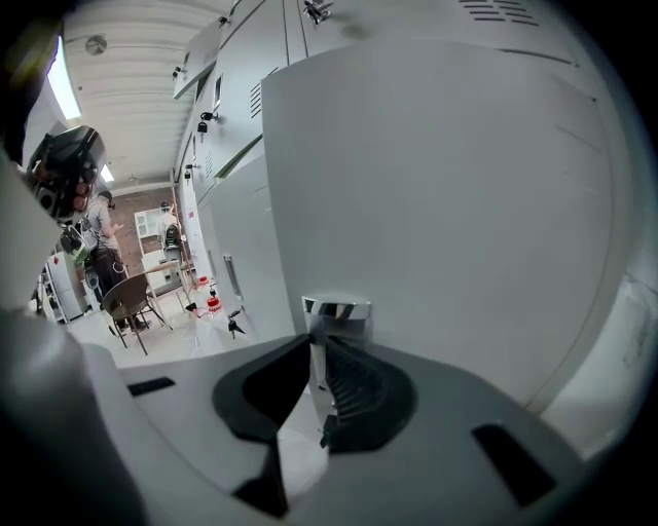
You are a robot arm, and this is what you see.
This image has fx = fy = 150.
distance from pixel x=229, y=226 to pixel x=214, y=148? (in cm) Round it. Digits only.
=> 21
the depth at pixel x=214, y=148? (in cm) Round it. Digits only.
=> 27
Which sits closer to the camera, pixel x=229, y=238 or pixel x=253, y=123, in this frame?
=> pixel x=253, y=123
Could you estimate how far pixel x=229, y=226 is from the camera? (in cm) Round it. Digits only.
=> 27
